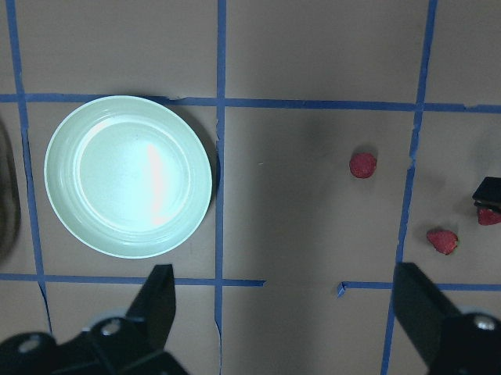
What's the actual width across the plate?
A. 19.5 cm B. 12.0 cm C. 31.9 cm
=> A. 19.5 cm
Tell me the distance from the viewpoint to the plate.
A. 70.7 cm B. 44.7 cm
=> B. 44.7 cm
